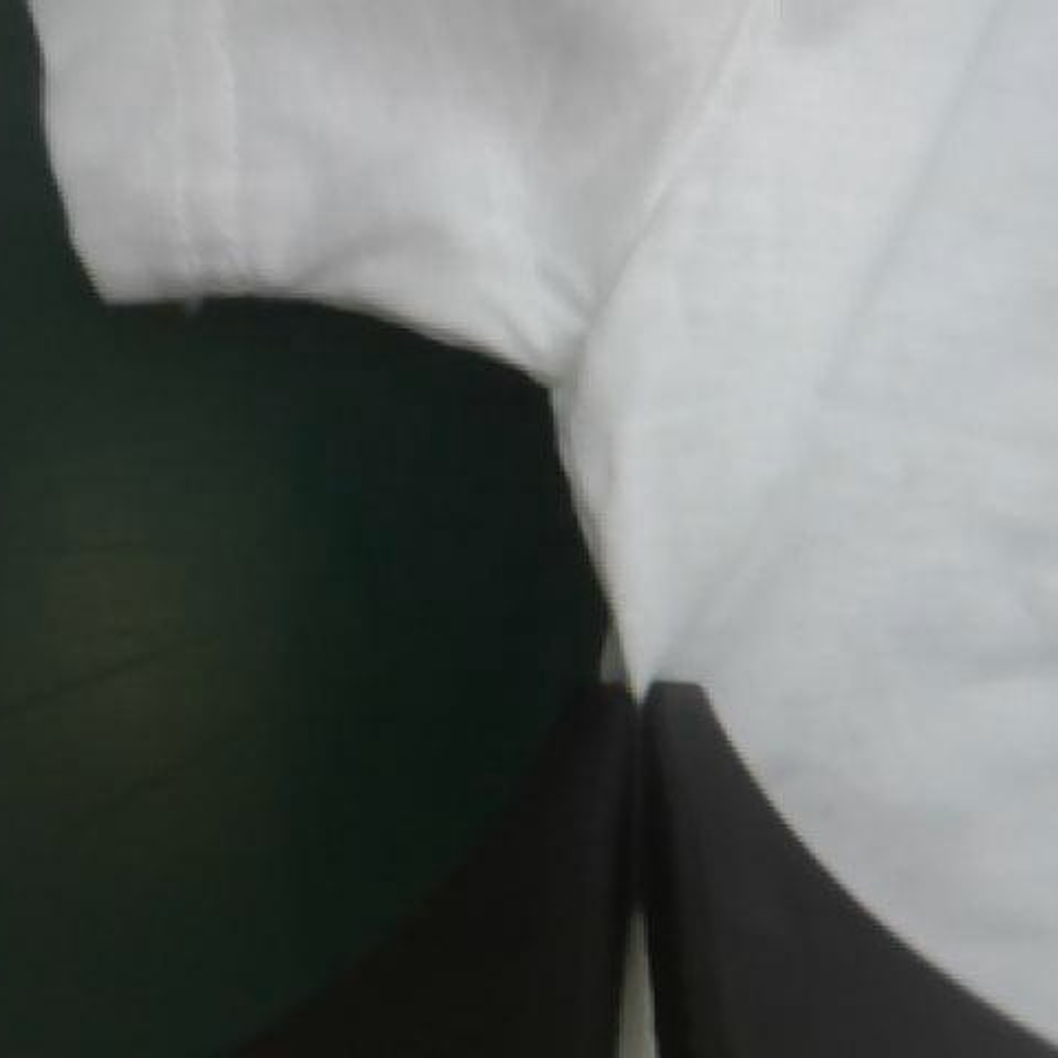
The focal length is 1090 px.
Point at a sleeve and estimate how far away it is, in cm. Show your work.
Position in the image: (446, 166)
Opposite edges: (60, 188), (664, 188)
Apparent span = 664 - 60 = 604 px
Real span: about 7.7 cm
Distance from the camera = focal length * real span / apparent span = 1090 * 7.7 / 604 = 13.9 cm
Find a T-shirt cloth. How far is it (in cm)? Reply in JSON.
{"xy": [931, 314], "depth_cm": 15.4}
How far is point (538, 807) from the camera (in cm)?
8.9
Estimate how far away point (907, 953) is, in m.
0.070
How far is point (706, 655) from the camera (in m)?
0.152
